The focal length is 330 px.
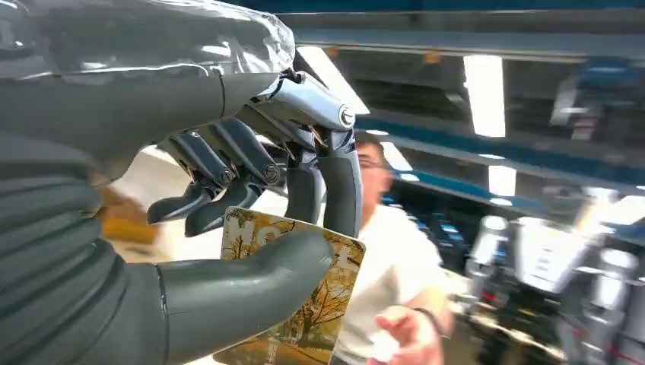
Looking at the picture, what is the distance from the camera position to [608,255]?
1.701 metres

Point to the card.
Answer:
(325, 313)
